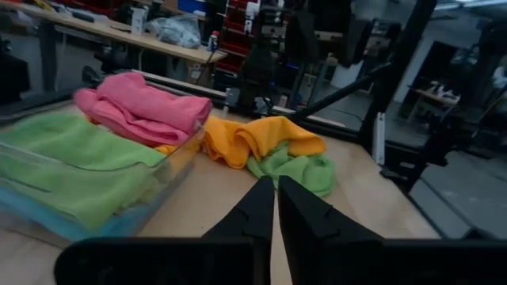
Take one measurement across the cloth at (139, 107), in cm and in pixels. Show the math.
Physical size: about 16.2 cm
Endpoints: (87, 88), (195, 129)
Size in pixels = sqrt((195 - 87)^2 + (129 - 88)^2) = 116 px
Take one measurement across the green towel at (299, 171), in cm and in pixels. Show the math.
Physical size: about 13.8 cm
Endpoints: (264, 158), (334, 184)
Size in pixels = sqrt((334 - 264)^2 + (184 - 158)^2) = 75 px
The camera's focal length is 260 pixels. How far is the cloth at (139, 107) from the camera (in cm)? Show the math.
Distance = focal length * physical size / size in pixels = 260 * 16.2 / 116 = 36.3 cm
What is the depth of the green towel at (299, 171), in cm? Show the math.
Distance = focal length * physical size / size in pixels = 260 * 13.8 / 75 = 47.8 cm
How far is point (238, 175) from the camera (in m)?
0.443
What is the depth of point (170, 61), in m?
2.601
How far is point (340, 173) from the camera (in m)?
0.559
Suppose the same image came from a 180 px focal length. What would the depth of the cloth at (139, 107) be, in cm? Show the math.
Distance = focal length * physical size / size in pixels = 180 * 16.2 / 116 = 25.1 cm
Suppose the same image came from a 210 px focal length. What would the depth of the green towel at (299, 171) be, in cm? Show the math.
Distance = focal length * physical size / size in pixels = 210 * 13.8 / 75 = 38.6 cm
